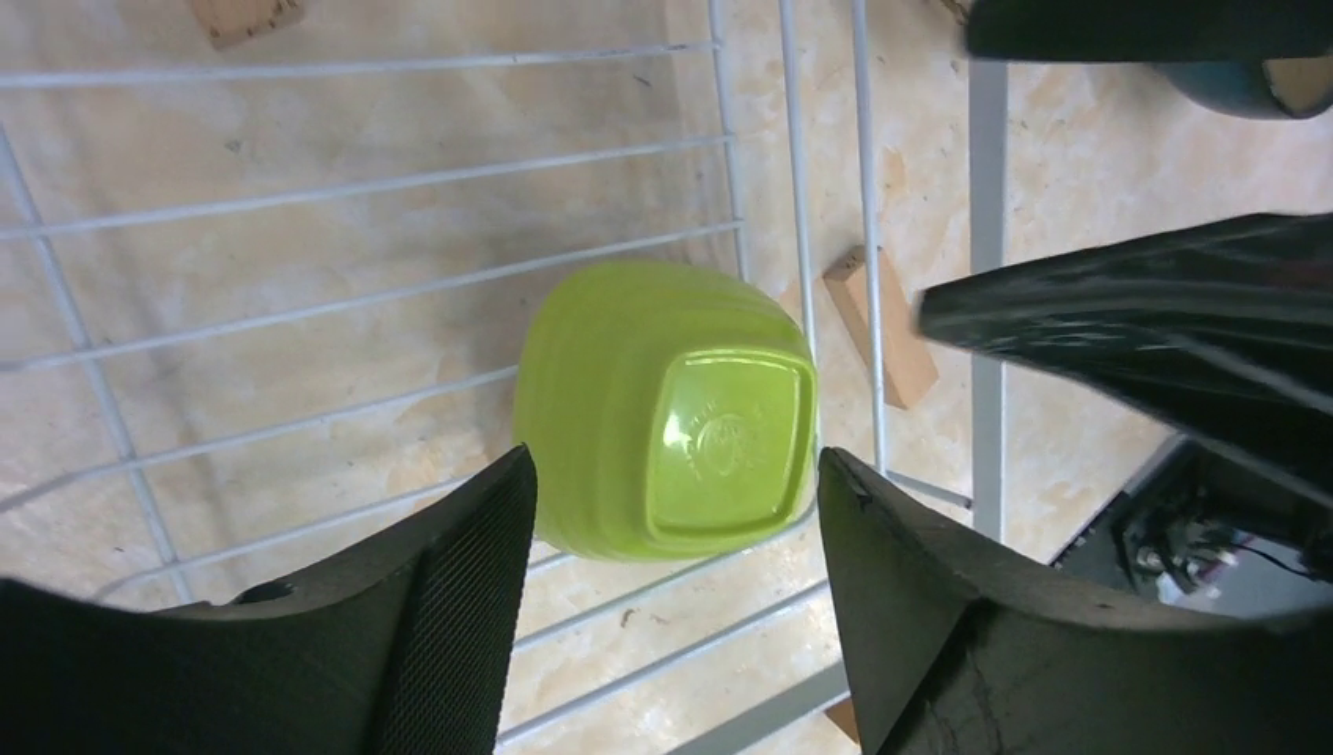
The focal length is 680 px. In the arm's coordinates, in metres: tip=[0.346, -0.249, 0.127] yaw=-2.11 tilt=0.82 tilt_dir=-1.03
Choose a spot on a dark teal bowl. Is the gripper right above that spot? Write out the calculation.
Dark teal bowl: at (1258, 87)
Where the gripper would land: (613, 428)
Gap right in the image ~ 0.326 m
Gap up in the image ~ 0.127 m
Image right, in the arm's axes = (cos(yaw), sin(yaw)) = (cos(-2.11), sin(-2.11)) = (-0.513, -0.858)
Image up, in the arm's axes = (-sin(yaw), cos(yaw)) = (0.858, -0.513)
Move = gap right * image right + gap up * image up = 0.326 * (-0.513, -0.858) + 0.127 * (0.858, -0.513) = (-0.058, -0.345) m
Target = tip + move = (0.346, -0.249) + (-0.058, -0.345) = (0.288, -0.594) m
Distance to move = sqrt((-0.058)**2 + (-0.345)**2) = 0.350 m
Lined up (within 0.02 m)? 0.350 >= 0.02, so no
